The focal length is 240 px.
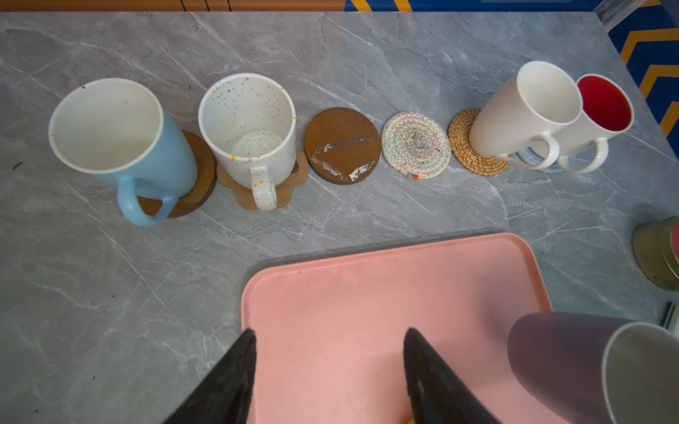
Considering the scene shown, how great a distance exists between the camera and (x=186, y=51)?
359 millimetres

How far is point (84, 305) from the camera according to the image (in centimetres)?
25.8

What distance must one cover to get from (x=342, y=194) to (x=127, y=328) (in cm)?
28.2

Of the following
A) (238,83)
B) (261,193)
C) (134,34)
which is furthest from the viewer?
(134,34)

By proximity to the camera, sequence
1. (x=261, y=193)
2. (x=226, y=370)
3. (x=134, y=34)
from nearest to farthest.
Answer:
(x=226, y=370), (x=261, y=193), (x=134, y=34)

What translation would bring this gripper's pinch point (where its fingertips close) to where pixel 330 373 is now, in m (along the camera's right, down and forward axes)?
(0.000, 0.122, 0.171)

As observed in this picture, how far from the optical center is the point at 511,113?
11.06 inches

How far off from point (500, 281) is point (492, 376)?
107 mm

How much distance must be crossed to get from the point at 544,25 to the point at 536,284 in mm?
482

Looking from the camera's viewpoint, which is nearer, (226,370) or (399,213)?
(226,370)

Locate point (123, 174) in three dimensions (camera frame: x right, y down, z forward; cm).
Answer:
(-16.8, -2.5, 19.3)

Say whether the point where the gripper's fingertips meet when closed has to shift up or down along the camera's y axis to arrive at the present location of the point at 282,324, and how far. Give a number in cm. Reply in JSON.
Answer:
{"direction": "down", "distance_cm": 7.4}

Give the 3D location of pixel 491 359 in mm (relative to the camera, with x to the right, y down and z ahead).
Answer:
(194, 172, 288)

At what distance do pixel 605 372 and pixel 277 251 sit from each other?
0.289m

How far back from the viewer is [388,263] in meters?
0.305

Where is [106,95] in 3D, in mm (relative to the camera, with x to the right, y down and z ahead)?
(-201, -94, 213)

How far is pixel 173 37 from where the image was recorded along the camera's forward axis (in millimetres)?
362

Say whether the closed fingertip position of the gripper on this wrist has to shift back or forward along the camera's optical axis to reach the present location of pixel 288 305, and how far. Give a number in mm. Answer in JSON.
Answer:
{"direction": "forward", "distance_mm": 184}

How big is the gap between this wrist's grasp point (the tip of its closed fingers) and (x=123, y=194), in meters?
0.202

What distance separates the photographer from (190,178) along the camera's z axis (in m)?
0.272

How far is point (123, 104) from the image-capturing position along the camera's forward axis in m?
0.225

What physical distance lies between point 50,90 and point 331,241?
0.420m

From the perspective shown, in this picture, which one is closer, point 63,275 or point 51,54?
point 63,275

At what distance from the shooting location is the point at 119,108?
0.226 meters

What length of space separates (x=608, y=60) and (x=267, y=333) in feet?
2.493

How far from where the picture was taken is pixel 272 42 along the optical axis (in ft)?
1.250

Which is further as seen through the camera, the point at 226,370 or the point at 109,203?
the point at 109,203
